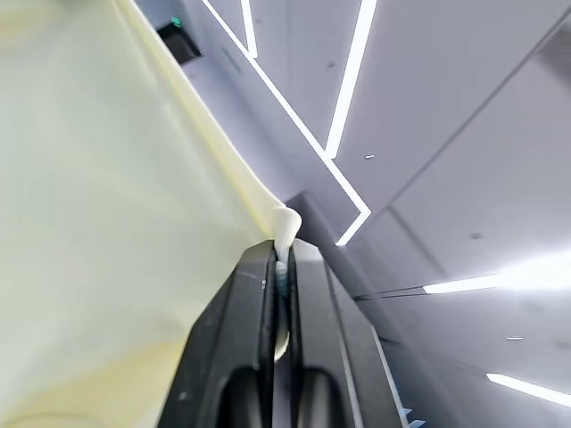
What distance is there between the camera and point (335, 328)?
6.0 centimetres

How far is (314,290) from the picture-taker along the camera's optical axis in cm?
6.8

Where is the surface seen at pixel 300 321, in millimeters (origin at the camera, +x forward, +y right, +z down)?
(61, 3, 21)

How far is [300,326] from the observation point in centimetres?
6.0

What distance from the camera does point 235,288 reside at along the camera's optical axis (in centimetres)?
6.9

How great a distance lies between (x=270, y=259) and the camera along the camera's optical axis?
81 millimetres

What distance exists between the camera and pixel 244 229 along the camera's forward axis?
0.347 feet

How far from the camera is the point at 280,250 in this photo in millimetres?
88

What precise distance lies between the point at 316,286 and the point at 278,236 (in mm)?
26

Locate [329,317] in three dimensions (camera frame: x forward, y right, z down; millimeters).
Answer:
(62, 10, 20)

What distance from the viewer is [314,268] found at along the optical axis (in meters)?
0.07

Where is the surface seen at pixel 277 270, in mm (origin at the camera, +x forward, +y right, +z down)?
(83, -2, 13)

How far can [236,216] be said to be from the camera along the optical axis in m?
0.11
